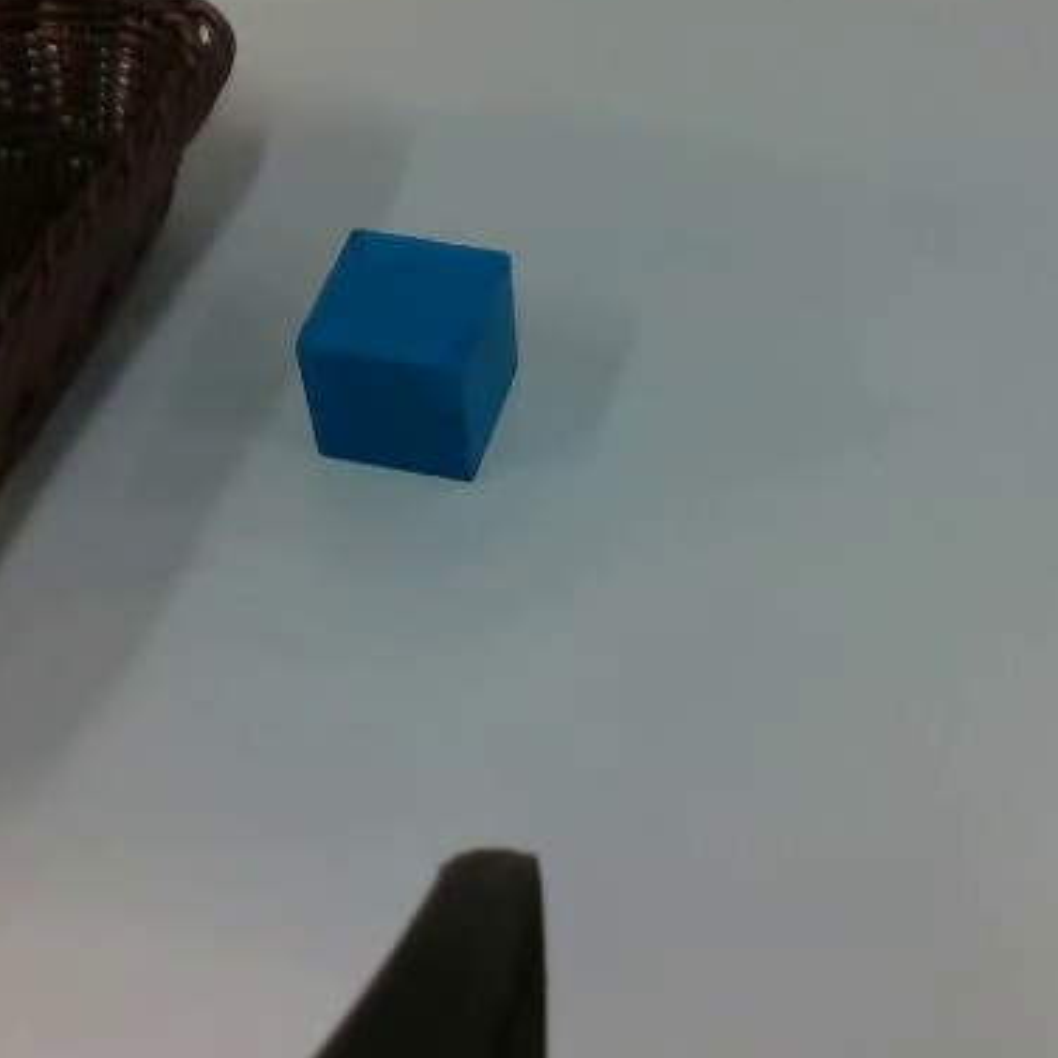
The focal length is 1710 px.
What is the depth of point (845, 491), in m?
0.504
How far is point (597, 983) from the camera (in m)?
0.405
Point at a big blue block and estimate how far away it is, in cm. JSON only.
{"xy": [409, 339], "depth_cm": 48.0}
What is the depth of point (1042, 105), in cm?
62.4
